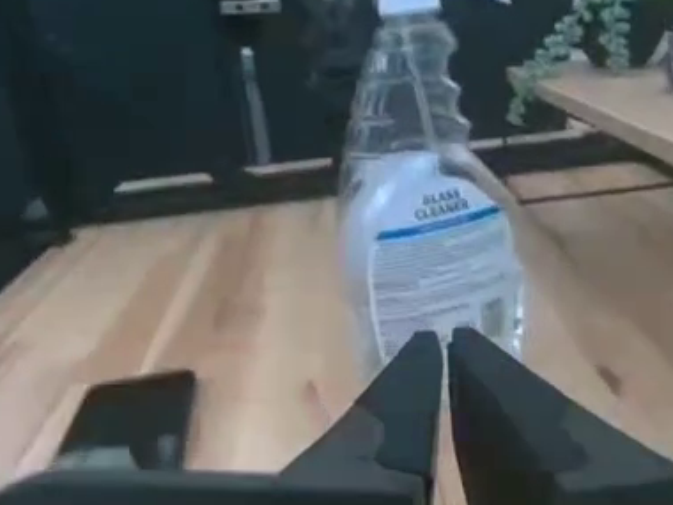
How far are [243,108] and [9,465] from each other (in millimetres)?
491

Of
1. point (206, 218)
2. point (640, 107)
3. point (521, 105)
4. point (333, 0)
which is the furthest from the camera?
point (206, 218)

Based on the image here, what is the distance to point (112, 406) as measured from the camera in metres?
0.38

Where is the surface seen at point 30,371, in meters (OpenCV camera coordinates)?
(-0.224, 0.088, 0.441)

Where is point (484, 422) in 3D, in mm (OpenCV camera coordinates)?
(20, 23, 77)

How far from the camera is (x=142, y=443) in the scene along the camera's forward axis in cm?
34.6

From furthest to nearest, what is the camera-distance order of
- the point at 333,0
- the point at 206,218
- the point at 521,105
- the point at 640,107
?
the point at 206,218
the point at 521,105
the point at 333,0
the point at 640,107

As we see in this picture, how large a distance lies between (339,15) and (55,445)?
349mm

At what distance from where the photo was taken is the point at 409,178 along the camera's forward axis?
0.982ft

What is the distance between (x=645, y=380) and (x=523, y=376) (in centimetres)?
30.2

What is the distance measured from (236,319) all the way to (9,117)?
419 millimetres

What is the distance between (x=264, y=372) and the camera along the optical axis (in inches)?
15.66

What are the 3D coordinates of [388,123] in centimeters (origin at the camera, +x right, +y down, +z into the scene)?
(2.8, -6.9, 30.3)

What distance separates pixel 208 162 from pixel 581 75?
46.7 centimetres

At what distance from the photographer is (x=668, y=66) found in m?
0.38

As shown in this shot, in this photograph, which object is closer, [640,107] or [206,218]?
[640,107]

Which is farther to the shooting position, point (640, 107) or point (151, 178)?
point (151, 178)

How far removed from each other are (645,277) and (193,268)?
40.7cm

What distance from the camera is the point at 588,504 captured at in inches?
1.88

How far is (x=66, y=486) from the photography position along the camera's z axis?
0.116 feet

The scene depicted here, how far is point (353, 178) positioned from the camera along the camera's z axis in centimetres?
31.3

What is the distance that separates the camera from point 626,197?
1.917 feet

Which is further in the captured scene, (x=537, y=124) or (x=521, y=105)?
(x=537, y=124)
